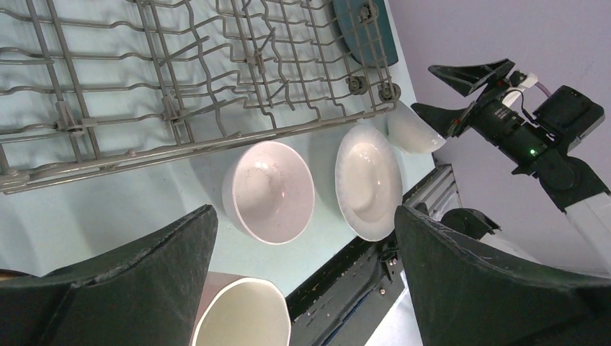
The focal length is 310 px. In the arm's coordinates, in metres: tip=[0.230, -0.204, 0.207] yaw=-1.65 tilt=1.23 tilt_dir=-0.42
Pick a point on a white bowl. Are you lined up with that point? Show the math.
White bowl: pixel (268, 183)
Where the gripper would land if lowered vertically: (159, 225)
Gap right in the image ≈ 0.119 m
Gap up in the image ≈ 0.055 m
Image right, in the arm's axes = (cos(yaw), sin(yaw)) = (cos(-1.65), sin(-1.65)) = (-0.079, -0.997)
Image up, in the arm's axes = (-sin(yaw), cos(yaw)) = (0.997, -0.079)
Move = gap right × image right + gap up × image up = 0.119 × (-0.079, -0.997) + 0.055 × (0.997, -0.079) = (0.045, -0.123) m
New position = tip + move = (0.230, -0.204) + (0.045, -0.123) = (0.275, -0.327) m
Length of the move = √(0.045² + (-0.123)²) = 0.131 m
Lined up (within 0.02 m)? 0.131 ≥ 0.02, so no
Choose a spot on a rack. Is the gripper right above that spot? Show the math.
Rack: pixel (147, 83)
Where the gripper would land if lowered vertically: (159, 225)
Gap right in the image ≈ -0.025 m
Gap up in the image ≈ 0.135 m
Image right, in the arm's axes = (cos(yaw), sin(yaw)) = (cos(-1.65), sin(-1.65)) = (-0.079, -0.997)
Image up, in the arm's axes = (-sin(yaw), cos(yaw)) = (0.997, -0.079)
Move = gap right × image right + gap up × image up = -0.025 × (-0.079, -0.997) + 0.135 × (0.997, -0.079) = (0.137, 0.014) m
New position = tip + move = (0.230, -0.204) + (0.137, 0.014) = (0.367, -0.190) m
Length of the move = √(0.137² + 0.014²) = 0.138 m
Lined up (within 0.02 m)? 0.138 ≥ 0.02, so no
